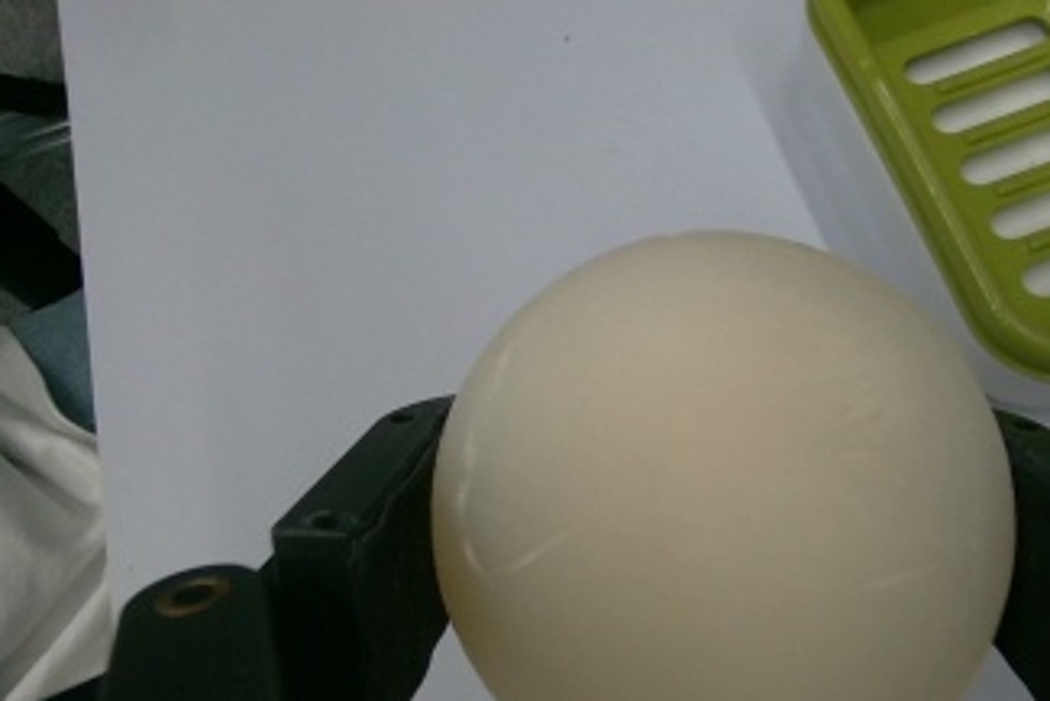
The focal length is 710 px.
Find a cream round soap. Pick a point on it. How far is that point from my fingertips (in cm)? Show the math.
Where the fingertips would meet: at (687, 428), depth ≈ 11.2 cm
Cream round soap: at (725, 499), depth ≈ 6.8 cm
Forward = object depth - fingertip depth = 6.8 - 11.2 = -4.4 cm
Right of the fingertips ≈ 0.0 cm
Down from the fingertips ≈ 0.4 cm
Straight-line distance = √(forward² + right² + down²) = √((-4.4)² + 0.0² + 0.4²) = 4.4 cm
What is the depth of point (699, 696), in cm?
6.6
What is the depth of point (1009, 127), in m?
0.187
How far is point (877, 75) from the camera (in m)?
0.169
